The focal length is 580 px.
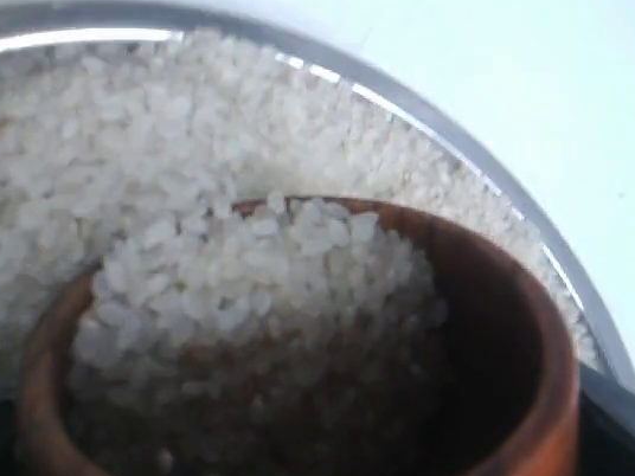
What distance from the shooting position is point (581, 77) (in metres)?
0.235

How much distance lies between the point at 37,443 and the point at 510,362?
0.232 feet

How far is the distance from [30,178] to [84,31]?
3.5 cm

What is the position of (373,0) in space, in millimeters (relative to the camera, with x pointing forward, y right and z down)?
(200, 19, -81)

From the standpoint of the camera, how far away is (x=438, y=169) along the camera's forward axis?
0.156 meters

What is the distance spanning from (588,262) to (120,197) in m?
0.169

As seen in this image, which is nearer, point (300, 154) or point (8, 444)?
point (8, 444)

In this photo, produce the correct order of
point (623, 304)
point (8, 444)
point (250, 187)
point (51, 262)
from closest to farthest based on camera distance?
point (8, 444), point (51, 262), point (250, 187), point (623, 304)

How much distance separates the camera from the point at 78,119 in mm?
115

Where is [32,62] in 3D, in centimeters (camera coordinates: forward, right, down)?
(11.6, -5.7, -3.5)

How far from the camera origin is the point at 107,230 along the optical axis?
111 mm

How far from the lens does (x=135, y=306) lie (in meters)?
0.093

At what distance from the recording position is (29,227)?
0.105m

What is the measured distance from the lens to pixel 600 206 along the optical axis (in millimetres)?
223

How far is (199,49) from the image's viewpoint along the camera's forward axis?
133mm

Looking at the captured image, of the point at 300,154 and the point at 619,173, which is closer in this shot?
the point at 300,154

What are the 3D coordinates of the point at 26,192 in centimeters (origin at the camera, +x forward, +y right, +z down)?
(10.7, -5.4, -0.8)

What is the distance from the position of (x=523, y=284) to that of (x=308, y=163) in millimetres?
64

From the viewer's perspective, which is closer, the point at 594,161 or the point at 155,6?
the point at 155,6

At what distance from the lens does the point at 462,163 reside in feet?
0.524

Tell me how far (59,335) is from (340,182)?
7.8cm

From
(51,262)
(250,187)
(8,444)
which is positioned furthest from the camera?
(250,187)

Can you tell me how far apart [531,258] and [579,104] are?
0.324 feet
